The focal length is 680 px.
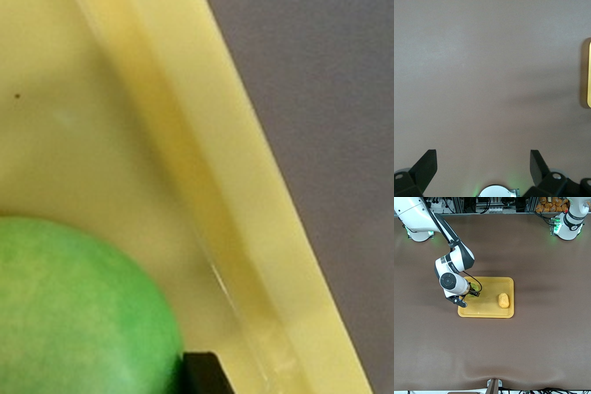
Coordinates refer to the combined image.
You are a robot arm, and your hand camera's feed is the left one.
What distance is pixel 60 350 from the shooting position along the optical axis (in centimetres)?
13.6

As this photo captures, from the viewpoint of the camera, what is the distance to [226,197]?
0.159 m

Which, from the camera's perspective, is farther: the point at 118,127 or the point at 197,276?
the point at 197,276

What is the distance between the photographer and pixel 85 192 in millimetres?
179

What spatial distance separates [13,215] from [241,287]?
2.57 inches

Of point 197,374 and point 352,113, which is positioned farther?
point 352,113

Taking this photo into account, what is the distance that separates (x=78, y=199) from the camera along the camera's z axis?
0.590 feet

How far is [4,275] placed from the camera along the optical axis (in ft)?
0.463

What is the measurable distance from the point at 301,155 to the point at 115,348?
0.080m

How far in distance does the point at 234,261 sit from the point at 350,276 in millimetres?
46

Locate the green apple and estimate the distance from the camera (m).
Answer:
[13,387], 0.131 m

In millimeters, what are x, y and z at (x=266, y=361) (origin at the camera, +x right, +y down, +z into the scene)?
(19, 47, 211)

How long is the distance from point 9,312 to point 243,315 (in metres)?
0.085

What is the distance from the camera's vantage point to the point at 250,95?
18.1 centimetres

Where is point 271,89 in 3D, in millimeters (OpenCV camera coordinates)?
(19, -28, 182)

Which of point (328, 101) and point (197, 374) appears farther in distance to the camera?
point (328, 101)

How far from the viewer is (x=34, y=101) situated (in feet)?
0.539

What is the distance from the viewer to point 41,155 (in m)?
0.172
